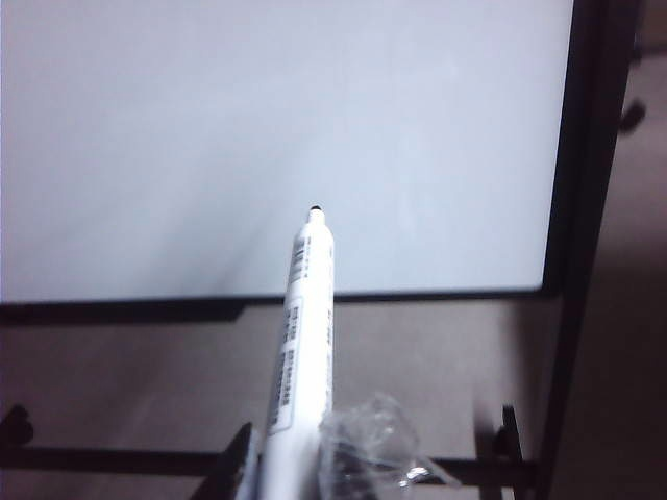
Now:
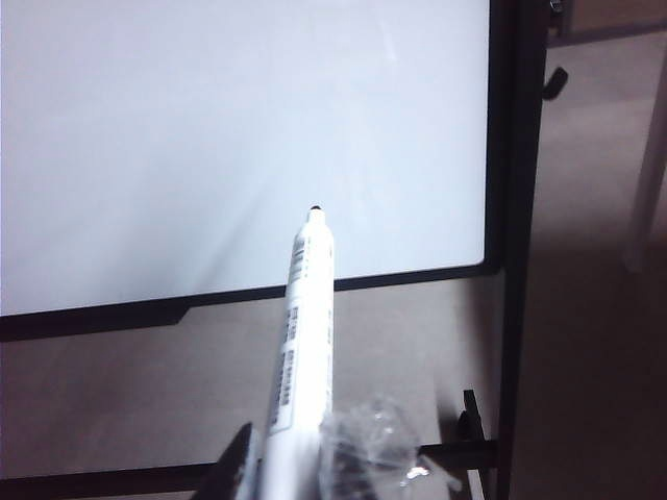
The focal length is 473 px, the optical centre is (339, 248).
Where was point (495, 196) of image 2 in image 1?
[559, 221]
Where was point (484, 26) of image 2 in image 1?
[562, 55]
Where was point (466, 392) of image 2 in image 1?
[506, 408]
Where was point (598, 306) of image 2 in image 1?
[651, 333]
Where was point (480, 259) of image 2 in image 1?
[538, 284]
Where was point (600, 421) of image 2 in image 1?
[645, 452]
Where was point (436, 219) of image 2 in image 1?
[495, 240]
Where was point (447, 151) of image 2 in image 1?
[513, 174]
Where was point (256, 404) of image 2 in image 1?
hidden
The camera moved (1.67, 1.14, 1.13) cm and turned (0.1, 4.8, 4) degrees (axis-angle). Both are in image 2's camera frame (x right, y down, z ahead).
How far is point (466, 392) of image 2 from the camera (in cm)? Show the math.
Same point in image 1: (506, 408)
Lens distortion: small
With the camera's turn undone = (506, 408) rotated by (-0.1, -4.8, -4) degrees = (473, 394)
Shift in x = 473 - 466 = 7 px, too small to triangulate
Depth by eye ≈ 104.9 cm
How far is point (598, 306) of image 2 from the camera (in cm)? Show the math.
Same point in image 1: (651, 333)
Lens distortion: small
With the camera's turn undone = (651, 333) rotated by (-0.1, -4.8, -4) degrees = (602, 310)
Shift in x = 602 - 598 = 4 px, too small to triangulate
Depth by eye ≈ 130.3 cm
